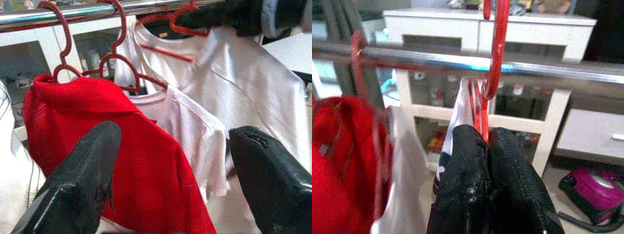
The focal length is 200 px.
farther from viewpoint the spot at pixel 600,226 vs the spot at pixel 424,23: the spot at pixel 600,226
farther from viewpoint the spot at pixel 351,115 vs the spot at pixel 562,6: the spot at pixel 562,6
farther from viewpoint the spot at pixel 346,110 vs the spot at pixel 579,138: the spot at pixel 579,138
viewer distance to the spot at pixel 576,213: 99.3 cm
